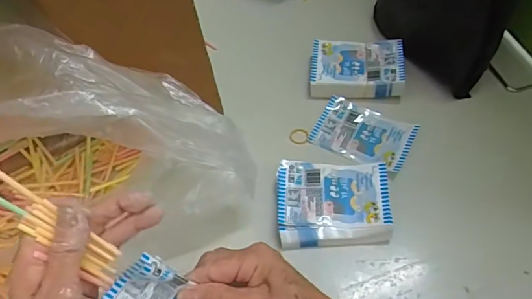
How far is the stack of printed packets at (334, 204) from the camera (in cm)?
42.0
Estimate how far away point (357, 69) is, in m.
0.491
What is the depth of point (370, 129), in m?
0.461
